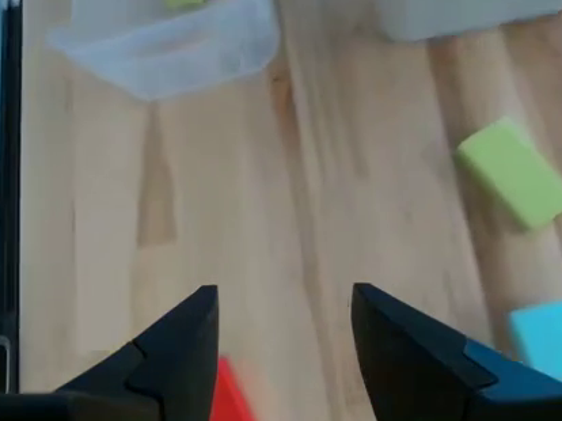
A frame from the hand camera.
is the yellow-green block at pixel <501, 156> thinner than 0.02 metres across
No.

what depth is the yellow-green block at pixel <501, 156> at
About 0.247 metres.

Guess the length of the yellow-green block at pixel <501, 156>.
About 0.061 metres.

